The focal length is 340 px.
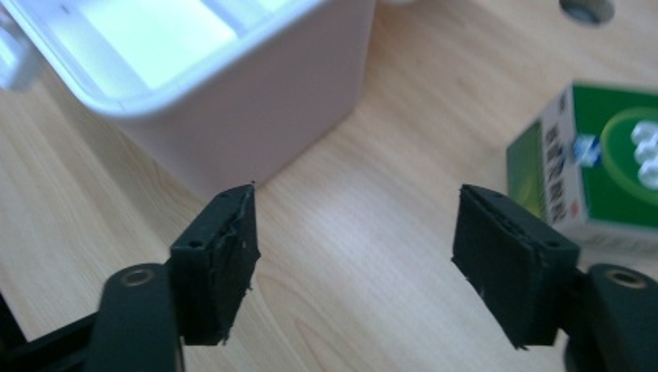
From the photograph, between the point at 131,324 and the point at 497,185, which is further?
the point at 497,185

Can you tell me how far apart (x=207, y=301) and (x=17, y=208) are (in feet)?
0.89

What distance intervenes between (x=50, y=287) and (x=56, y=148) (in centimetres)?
11.1

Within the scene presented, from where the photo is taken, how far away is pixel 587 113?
18.5cm

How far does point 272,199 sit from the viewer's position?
9.77 inches

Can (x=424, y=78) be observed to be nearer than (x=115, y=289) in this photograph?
No

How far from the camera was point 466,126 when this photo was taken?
26.9 centimetres

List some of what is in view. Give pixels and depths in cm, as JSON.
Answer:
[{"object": "carton", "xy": [598, 166], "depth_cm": 17.3}, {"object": "box", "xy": [255, 99], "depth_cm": 16.9}]

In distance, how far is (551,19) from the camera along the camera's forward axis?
0.31 metres

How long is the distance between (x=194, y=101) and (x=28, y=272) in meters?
0.20

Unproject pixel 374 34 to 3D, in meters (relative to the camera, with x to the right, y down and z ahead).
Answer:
(0.042, -0.137, 0.306)

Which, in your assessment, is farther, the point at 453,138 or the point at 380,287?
the point at 453,138

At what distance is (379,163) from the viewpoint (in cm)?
25.8

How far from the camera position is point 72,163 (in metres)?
0.26

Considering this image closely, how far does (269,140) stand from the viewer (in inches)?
8.27

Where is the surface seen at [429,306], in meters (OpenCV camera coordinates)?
(0.066, 0.079, 0.220)

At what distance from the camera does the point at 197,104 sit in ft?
0.47

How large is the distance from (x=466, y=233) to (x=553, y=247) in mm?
27
